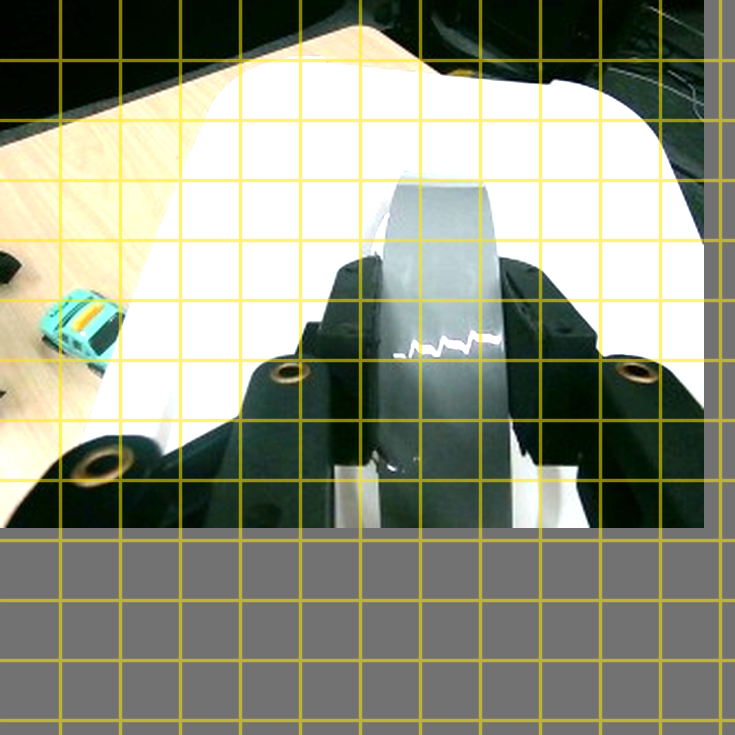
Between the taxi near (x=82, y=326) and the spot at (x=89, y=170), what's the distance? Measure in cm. Approximately 17.4 cm
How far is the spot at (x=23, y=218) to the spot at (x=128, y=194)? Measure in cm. Approximately 7.4 cm
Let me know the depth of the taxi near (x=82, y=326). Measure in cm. Approximately 29.3 cm
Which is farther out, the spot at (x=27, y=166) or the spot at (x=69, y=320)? The spot at (x=27, y=166)
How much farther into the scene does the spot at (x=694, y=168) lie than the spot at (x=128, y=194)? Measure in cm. Approximately 107.5 cm
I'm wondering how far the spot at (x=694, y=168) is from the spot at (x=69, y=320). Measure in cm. Approximately 178.6 cm
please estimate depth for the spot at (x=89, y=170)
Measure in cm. Approximately 41.1 cm
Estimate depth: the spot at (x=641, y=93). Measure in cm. Approximately 170.4 cm
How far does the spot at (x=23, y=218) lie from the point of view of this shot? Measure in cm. Approximately 38.0 cm
